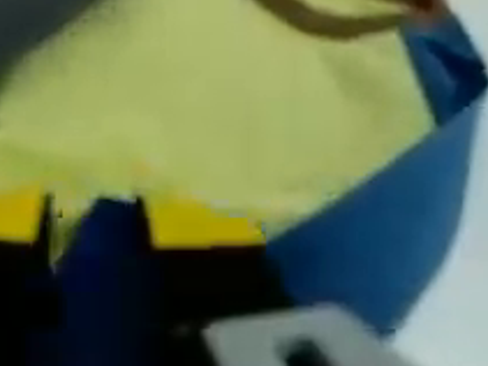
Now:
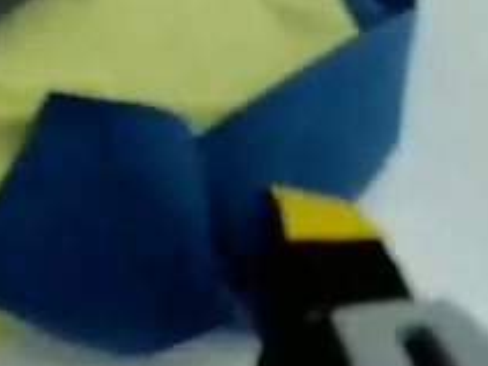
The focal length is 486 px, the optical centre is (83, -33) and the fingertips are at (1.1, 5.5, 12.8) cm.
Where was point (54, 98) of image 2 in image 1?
[102, 203]
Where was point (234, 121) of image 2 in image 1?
[312, 224]
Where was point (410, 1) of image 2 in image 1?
[481, 72]
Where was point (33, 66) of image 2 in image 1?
[61, 119]
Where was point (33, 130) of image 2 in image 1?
[76, 234]
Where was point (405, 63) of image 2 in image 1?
[474, 146]
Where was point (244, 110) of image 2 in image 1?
[323, 211]
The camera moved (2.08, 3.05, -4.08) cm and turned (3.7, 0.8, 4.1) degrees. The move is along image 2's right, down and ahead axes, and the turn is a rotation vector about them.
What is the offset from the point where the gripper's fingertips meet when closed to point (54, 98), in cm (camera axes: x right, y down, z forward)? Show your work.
Same point in image 1: (102, 203)
Lens distortion: too large to triangulate
Estimated depth ≈ 16.9 cm
Right of the camera = (x - centre x) × depth / focal length = (54 - 83) × 16.9 / 486 = -1.0 cm
Down from the camera = (y - centre y) × depth / focal length = (98 - (-33)) × 16.9 / 486 = 4.6 cm
Offset = (right, down, depth) - fingertips = (-1.0, 4.6, 16.9) - (1.1, 5.5, 12.8) = (-2.1, -0.9, 4.1) cm
Would closing now pinch that exact spot? no
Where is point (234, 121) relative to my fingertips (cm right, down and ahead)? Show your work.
Same point in image 1: (312, 224)
Lens distortion: too large to triangulate
Estimated depth ≈ 15.9 cm
Right of the camera ≈ 5.3 cm
Down from the camera ≈ 5.4 cm
Offset = (right, down, depth) - fingertips = (5.3, 5.4, 15.9) - (1.1, 5.5, 12.8) = (4.2, -0.1, 3.1) cm
Would closing now pinch that exact spot? no
